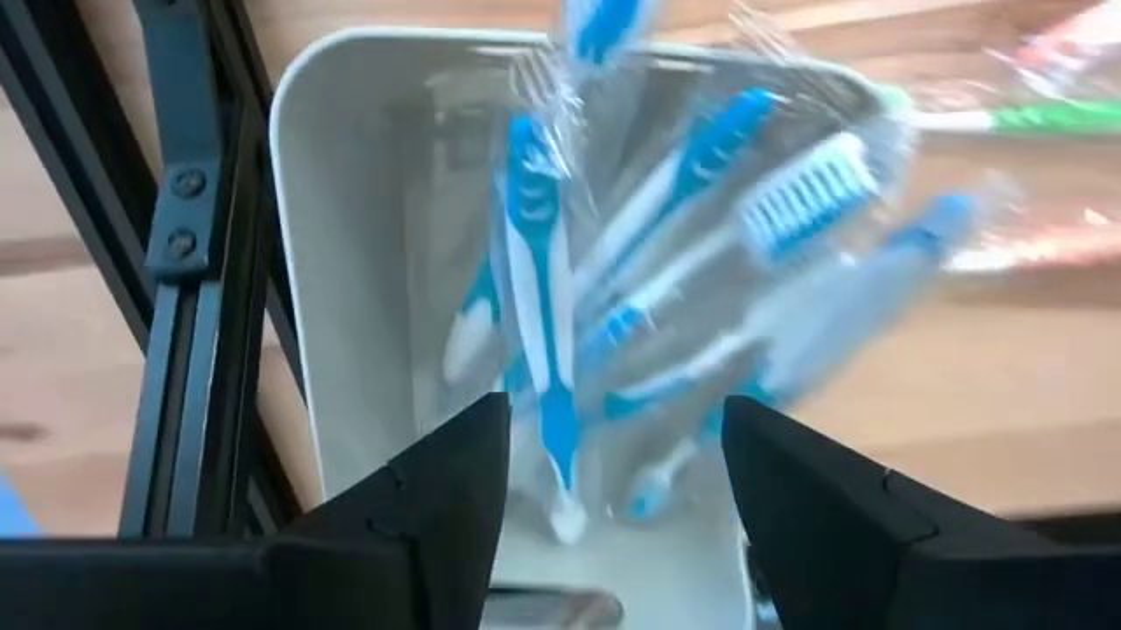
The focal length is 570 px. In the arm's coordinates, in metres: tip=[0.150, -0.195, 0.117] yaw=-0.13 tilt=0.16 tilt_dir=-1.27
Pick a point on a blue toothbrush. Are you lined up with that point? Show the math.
Blue toothbrush: at (535, 235)
Going straight down, the gripper lands at: (594, 320)
Error right in the image ~ -0.015 m
Error up in the image ~ 0.024 m
Image right, in the arm's axes = (cos(yaw), sin(yaw)) = (cos(-0.13), sin(-0.13)) = (0.992, -0.130)
Image up, in the arm's axes = (-sin(yaw), cos(yaw)) = (0.130, 0.992)
Move = error right * image right + error up * image up = -0.015 * (0.992, -0.130) + 0.024 * (0.130, 0.992) = (-0.012, 0.026) m
Target = tip + move = (0.150, -0.195) + (-0.012, 0.026) = (0.138, -0.169) m
Distance to move = sqrt((-0.012)**2 + 0.026**2) = 0.029 m
Lined up (within 0.02 m)? 0.029 >= 0.02, so no
